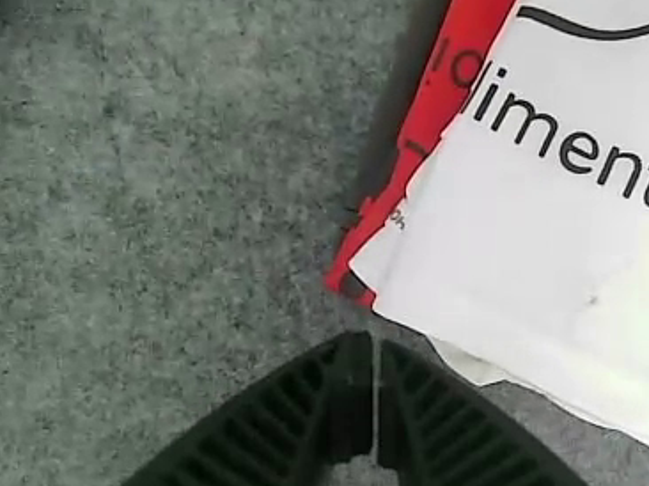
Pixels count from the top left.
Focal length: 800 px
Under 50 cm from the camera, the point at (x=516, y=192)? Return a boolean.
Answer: true
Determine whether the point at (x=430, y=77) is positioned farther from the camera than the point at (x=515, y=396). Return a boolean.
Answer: false
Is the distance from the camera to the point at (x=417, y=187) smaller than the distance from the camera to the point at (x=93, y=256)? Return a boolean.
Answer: true
